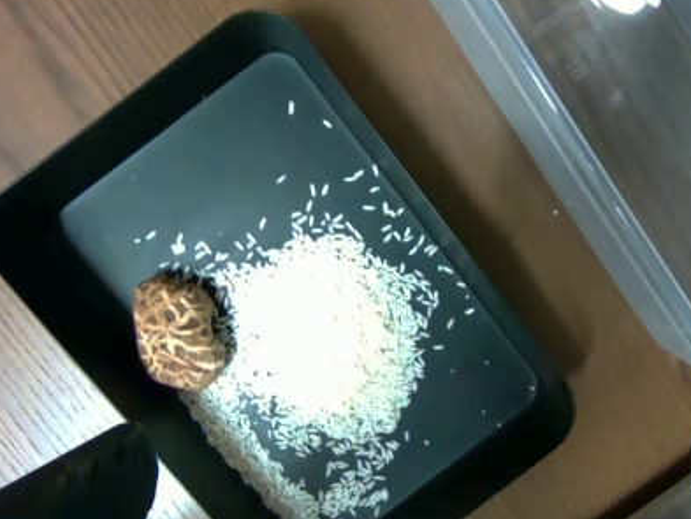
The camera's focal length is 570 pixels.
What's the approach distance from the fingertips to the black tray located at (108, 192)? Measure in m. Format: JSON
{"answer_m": 0.223}
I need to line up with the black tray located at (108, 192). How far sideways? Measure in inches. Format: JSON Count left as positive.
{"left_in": 6.9}
